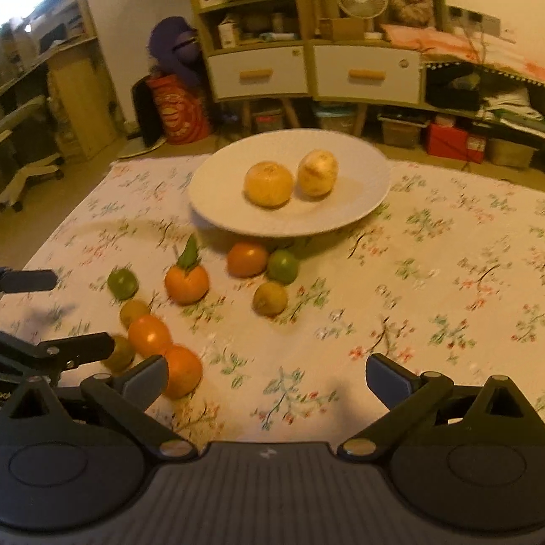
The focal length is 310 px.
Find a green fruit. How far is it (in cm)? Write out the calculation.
Pixel: (282, 266)
Edge pixels: (268, 261), (298, 271)
Span in the image = sqrt((298 - 268)**2 + (271 - 261)**2) = 32 px
Actual span ~ 2.6 cm
Distance = focal length * actual span / span in the image = 310 * 2.6 / 32 = 25.2 cm
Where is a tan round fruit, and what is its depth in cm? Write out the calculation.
Pixel: (268, 180)
Edge pixels: (244, 177), (292, 190)
Span in the image = sqrt((292 - 244)**2 + (190 - 177)**2) = 50 px
Actual span ~ 5.1 cm
Distance = focal length * actual span / span in the image = 310 * 5.1 / 50 = 31.6 cm
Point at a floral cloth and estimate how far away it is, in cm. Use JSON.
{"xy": [471, 277], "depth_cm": 22.9}
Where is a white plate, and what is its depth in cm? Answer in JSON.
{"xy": [217, 184], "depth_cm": 33.0}
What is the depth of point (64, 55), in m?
1.047
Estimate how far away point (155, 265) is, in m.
0.305
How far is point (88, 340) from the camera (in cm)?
16.6
